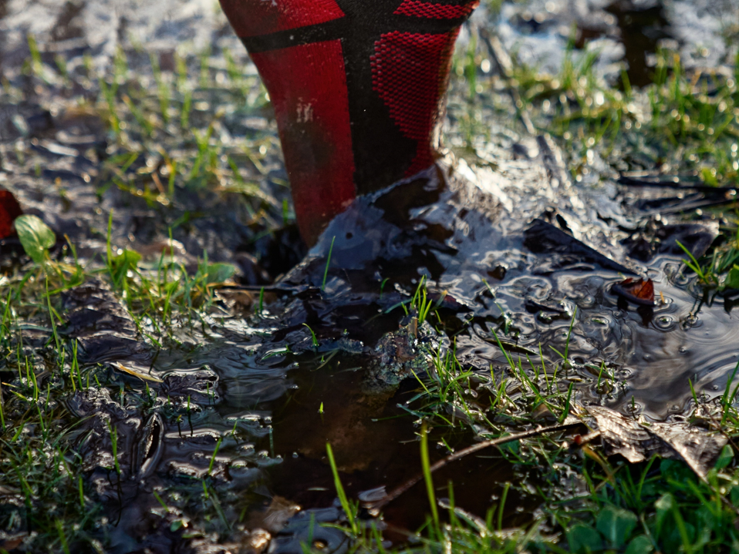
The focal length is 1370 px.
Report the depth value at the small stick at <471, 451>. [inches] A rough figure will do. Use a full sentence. In camera coordinates, the small stick at <471, 451> has a depth of 26 in.
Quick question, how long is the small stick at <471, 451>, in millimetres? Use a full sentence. The real-world length of the small stick at <471, 451> comes to approximately 107 mm.
